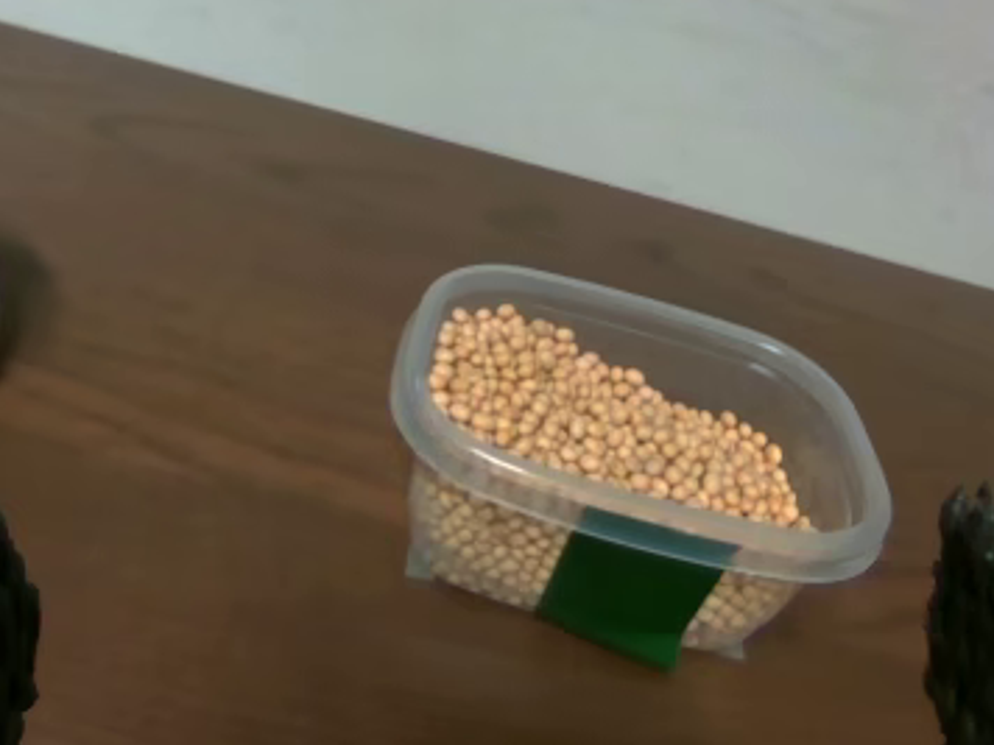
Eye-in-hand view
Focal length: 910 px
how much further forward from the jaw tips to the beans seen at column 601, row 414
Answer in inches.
~8 inches
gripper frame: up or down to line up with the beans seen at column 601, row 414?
down
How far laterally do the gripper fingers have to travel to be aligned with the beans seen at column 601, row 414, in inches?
2 inches to the right
